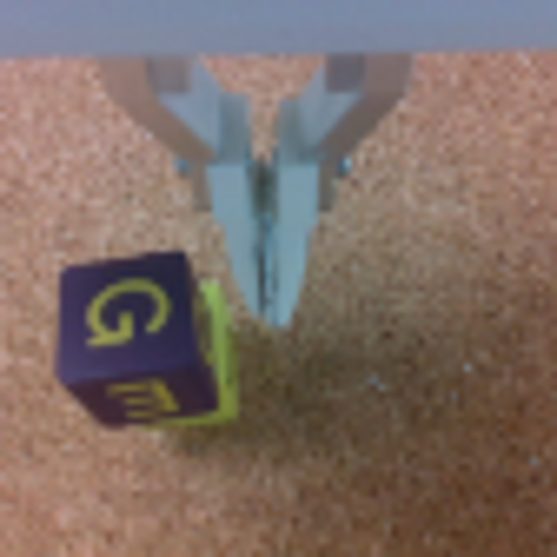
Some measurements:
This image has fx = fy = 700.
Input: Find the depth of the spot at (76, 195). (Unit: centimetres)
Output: 28.9 centimetres
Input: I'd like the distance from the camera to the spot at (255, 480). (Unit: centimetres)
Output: 22.2 centimetres
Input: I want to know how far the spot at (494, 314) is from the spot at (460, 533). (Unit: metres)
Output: 0.076 metres
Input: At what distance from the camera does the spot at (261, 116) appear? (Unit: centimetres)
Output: 30.5 centimetres
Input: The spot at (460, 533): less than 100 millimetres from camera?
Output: no
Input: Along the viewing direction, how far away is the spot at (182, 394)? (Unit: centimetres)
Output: 18.4 centimetres
